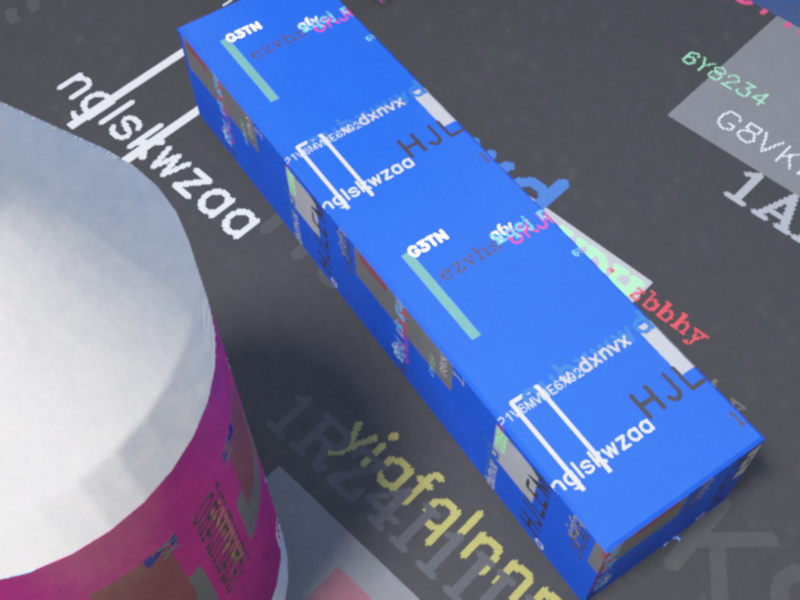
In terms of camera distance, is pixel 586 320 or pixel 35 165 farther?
pixel 586 320

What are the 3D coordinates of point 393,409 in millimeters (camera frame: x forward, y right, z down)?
(258, -2, 28)

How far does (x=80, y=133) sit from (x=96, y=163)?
0.19 metres

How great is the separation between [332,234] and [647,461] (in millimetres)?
95

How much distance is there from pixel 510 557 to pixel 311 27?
0.15m

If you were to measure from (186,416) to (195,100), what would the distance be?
0.651ft

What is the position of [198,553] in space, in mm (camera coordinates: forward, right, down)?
(164, -33, 41)

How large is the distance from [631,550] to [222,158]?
167 mm

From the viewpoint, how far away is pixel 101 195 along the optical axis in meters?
0.13

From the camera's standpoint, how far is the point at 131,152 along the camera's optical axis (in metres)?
0.31

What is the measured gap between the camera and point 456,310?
9.12 inches

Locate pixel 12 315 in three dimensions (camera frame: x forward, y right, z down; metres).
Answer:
(0.113, -0.043, 0.002)

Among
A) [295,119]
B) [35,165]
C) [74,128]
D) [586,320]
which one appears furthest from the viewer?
[74,128]

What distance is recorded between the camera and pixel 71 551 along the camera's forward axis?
135mm

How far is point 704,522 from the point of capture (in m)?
0.24

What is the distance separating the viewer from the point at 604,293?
234 mm

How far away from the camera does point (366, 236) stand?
24.4 centimetres

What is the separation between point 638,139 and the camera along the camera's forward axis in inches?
12.07

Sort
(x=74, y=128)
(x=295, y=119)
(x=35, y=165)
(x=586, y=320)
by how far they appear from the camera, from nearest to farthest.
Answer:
(x=35, y=165) < (x=586, y=320) < (x=295, y=119) < (x=74, y=128)

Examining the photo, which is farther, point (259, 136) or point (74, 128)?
point (74, 128)

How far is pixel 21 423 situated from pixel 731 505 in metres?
0.18

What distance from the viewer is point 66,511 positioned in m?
0.13
